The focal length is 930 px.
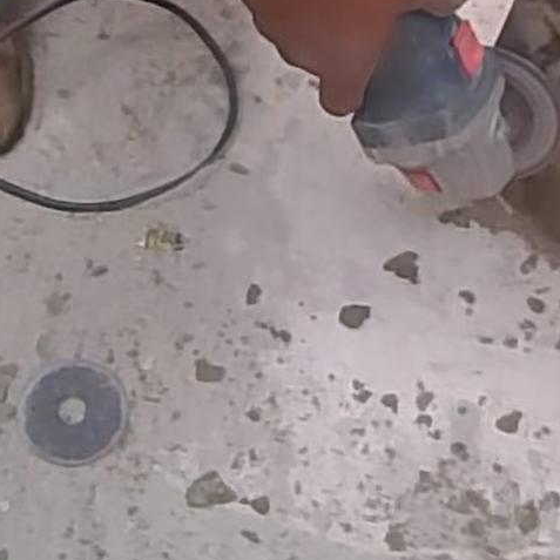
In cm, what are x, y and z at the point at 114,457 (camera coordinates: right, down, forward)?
(-9.3, 9.9, 51.6)

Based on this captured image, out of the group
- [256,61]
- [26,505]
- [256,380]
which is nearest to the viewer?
[26,505]

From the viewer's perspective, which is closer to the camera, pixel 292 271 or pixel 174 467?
pixel 174 467

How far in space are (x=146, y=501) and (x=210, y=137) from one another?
24.8cm

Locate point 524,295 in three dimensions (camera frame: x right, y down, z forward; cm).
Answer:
(15.0, 1.0, 59.8)

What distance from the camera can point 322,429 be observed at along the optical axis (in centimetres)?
54.4

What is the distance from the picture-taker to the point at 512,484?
54.3cm

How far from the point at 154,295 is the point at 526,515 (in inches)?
9.72

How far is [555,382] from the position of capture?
575mm

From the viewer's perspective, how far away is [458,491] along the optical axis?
53.9 centimetres

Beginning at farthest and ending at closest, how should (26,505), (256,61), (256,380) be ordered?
(256,61), (256,380), (26,505)

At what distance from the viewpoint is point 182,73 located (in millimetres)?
642

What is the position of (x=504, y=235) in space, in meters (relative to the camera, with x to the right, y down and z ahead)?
(0.142, -0.028, 0.618)

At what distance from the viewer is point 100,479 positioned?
50.9cm

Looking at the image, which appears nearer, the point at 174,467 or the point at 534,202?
the point at 174,467

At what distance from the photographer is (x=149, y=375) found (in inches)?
21.26

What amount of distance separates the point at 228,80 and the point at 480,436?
284mm

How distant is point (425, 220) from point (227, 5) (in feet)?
0.702

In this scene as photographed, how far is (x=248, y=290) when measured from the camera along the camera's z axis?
574 millimetres

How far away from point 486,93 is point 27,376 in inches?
11.68

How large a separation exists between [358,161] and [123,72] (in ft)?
0.565

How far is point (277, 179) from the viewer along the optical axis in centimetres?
61.6
